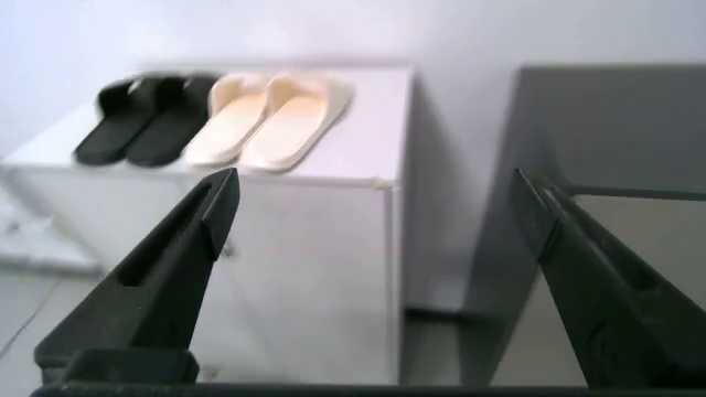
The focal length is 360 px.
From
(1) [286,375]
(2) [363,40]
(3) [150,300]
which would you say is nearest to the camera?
(3) [150,300]

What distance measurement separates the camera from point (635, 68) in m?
0.540

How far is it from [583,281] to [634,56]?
0.705 metres

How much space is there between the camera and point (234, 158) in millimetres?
468

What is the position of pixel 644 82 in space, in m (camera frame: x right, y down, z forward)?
(0.428, -0.166, 0.516)

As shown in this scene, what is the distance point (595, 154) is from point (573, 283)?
39.9 cm

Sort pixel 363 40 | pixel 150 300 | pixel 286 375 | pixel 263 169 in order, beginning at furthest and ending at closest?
pixel 286 375 → pixel 363 40 → pixel 263 169 → pixel 150 300

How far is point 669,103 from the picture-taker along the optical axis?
479mm

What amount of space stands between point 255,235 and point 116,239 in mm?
296

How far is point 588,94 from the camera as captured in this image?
19.35 inches

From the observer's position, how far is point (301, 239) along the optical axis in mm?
563

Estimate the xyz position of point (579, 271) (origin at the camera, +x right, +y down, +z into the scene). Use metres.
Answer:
(0.056, 0.018, 0.087)

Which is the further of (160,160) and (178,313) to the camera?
(160,160)

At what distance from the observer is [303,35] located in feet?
2.113

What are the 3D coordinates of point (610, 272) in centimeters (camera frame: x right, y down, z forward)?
(5.7, 1.7, 7.8)

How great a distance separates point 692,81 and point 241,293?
2.823ft

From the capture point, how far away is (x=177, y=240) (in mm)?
88

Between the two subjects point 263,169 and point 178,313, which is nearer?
point 178,313

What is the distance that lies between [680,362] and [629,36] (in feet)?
2.334

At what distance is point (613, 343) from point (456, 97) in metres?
0.664

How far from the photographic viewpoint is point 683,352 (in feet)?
0.200

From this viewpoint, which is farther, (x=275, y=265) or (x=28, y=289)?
(x=28, y=289)

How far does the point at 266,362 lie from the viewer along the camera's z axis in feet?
3.528
